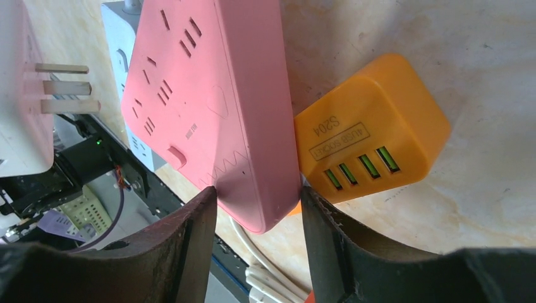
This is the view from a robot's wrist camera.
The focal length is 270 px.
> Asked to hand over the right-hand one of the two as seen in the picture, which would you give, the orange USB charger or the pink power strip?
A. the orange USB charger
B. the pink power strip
A
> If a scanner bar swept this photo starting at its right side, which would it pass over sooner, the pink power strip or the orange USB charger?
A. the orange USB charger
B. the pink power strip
A
